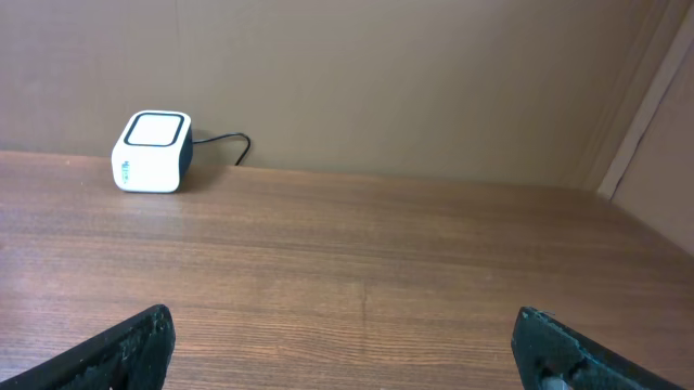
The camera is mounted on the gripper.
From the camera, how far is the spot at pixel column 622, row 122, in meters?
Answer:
0.618 m
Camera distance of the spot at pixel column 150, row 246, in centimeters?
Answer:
40.0 cm
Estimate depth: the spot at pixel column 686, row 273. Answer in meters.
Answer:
0.459 m
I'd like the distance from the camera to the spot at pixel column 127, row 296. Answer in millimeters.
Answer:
331 mm
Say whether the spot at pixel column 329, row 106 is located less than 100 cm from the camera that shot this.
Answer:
Yes
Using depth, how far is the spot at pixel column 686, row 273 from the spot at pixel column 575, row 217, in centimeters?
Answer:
15.0 cm
